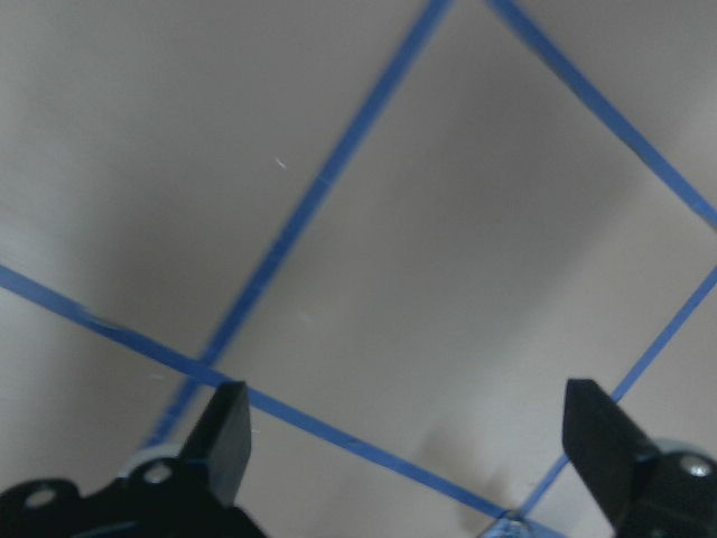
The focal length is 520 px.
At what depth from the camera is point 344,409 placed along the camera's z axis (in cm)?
30.8

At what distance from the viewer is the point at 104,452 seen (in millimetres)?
285

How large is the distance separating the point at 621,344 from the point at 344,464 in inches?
7.54

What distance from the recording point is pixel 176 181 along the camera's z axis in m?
0.249

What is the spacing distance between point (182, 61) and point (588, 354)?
28.6 centimetres

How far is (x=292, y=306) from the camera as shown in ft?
0.924

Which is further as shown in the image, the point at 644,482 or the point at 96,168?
the point at 96,168

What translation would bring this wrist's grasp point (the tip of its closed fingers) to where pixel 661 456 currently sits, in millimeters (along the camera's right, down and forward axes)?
(50, 1, -51)

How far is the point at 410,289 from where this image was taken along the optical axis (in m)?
0.293

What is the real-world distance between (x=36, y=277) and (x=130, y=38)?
120 millimetres

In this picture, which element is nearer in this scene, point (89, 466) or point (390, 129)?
point (390, 129)

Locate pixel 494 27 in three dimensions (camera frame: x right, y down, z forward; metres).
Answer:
(0.063, -0.118, 0.258)

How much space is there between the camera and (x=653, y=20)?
10.80 inches

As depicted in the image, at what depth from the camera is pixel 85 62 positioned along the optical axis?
226 millimetres

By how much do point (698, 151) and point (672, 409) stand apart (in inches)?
7.00

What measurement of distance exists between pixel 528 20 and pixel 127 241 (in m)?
0.225

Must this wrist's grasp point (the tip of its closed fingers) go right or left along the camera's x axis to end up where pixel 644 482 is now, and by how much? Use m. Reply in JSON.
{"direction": "right", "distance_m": 0.044}

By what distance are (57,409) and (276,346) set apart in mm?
117

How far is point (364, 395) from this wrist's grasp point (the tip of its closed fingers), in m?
0.154

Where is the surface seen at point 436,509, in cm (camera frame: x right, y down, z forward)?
(4.5, 16.0, 34.6)

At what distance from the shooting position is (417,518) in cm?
34.4

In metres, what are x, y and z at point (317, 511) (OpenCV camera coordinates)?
(-0.031, 0.152, 0.327)

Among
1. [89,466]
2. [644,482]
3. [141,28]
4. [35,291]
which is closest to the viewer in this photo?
[644,482]

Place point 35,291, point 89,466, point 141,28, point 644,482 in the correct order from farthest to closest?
point 89,466 → point 35,291 → point 141,28 → point 644,482

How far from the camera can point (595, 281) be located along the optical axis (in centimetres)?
31.8

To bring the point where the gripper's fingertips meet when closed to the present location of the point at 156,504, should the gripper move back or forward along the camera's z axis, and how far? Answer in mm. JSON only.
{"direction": "back", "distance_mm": 68}
